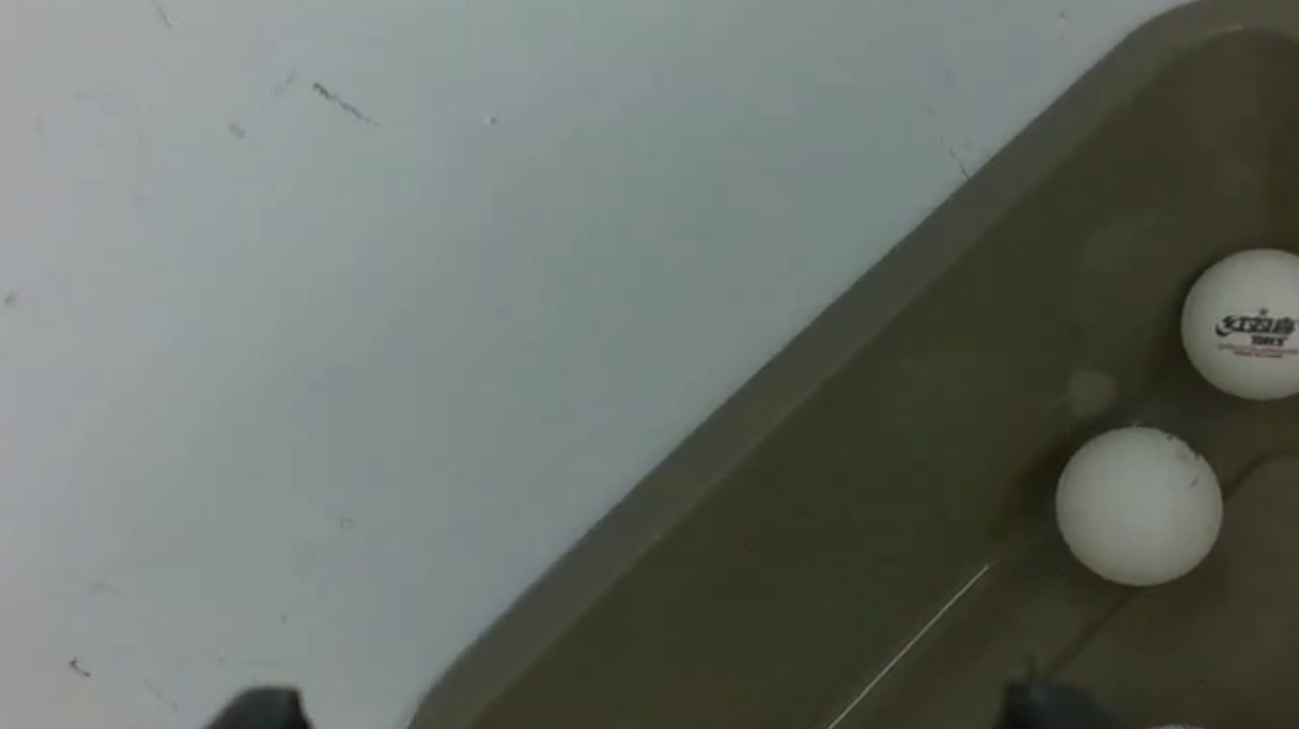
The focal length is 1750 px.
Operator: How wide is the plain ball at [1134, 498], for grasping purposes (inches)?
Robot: 1.6 inches
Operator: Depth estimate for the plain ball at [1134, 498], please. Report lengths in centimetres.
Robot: 43.4 centimetres
